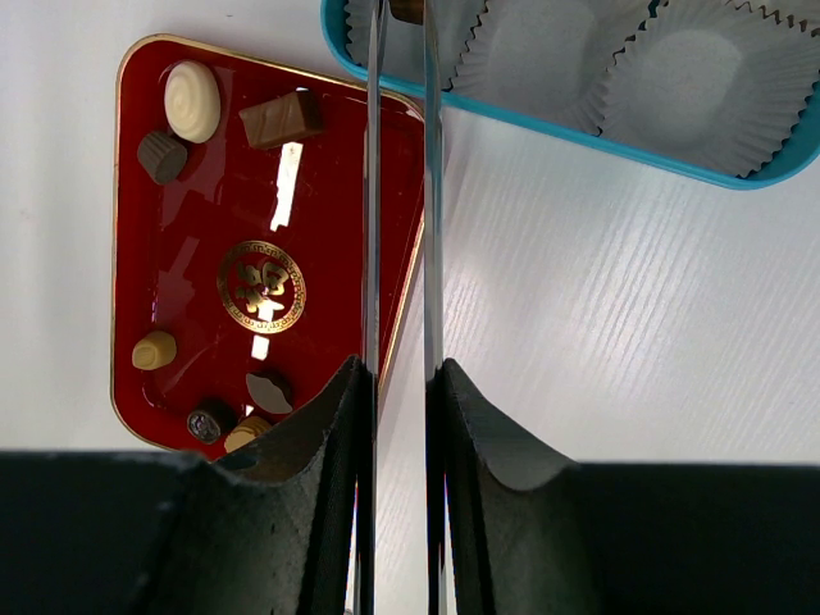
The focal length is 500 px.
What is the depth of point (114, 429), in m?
0.349
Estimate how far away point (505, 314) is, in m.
0.266
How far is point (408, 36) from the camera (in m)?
0.221
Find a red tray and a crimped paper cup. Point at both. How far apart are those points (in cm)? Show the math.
Red tray: at (183, 233), depth ≈ 28.6 cm
Crimped paper cup: at (536, 60), depth ≈ 22.2 cm
Offset in the image plane ≈ 19.8 cm
Depth offset = 28.6 − 22.2 = 6.4 cm
Straight-line distance = √(offset in the image plane² + depth offset²) = √(19.8² + 6.4²) = 20.8 cm
